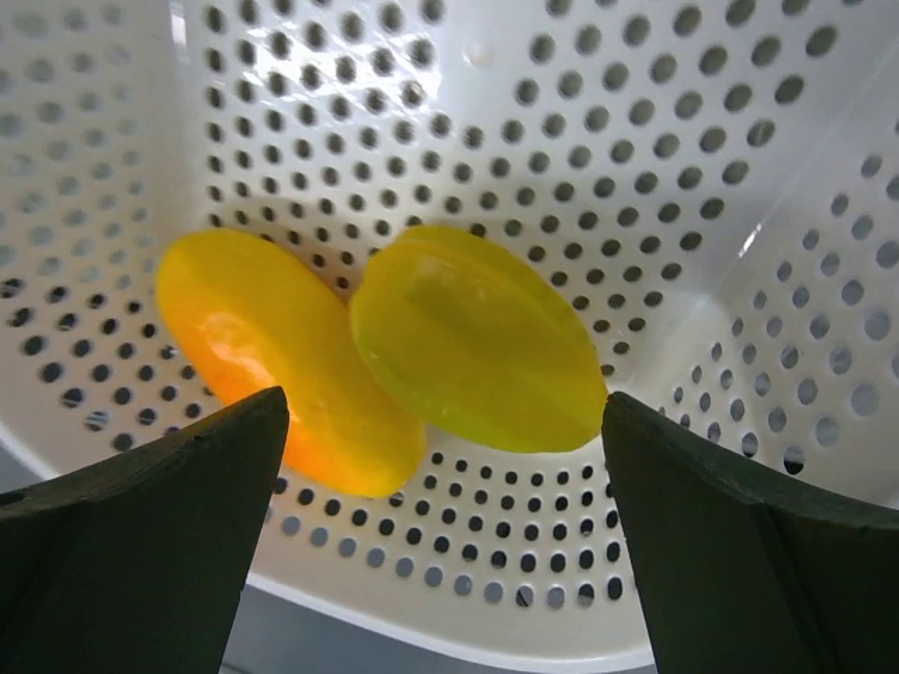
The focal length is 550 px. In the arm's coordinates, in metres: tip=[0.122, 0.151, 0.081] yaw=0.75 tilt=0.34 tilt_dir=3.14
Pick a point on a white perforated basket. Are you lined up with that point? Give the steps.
White perforated basket: at (684, 160)
Going straight down, the gripper lands at: (457, 363)
Error right in the picture: about 0.056 m
Error up in the picture: about 0.048 m
Picture right, in the arm's axes = (cos(yaw), sin(yaw)) = (cos(0.75), sin(0.75)) = (0.732, 0.682)
Picture up, in the arm's axes = (-sin(yaw), cos(yaw)) = (-0.682, 0.732)
Move = error right * picture right + error up * picture up = 0.056 * (0.732, 0.682) + 0.048 * (-0.682, 0.732) = (0.008, 0.073) m
Target = tip + move = (0.122, 0.151) + (0.008, 0.073) = (0.130, 0.224) m
Length of the move = sqrt(0.008^2 + 0.073^2) = 0.073 m
Lined up (within 0.02 m)? 0.073 >= 0.02, so no
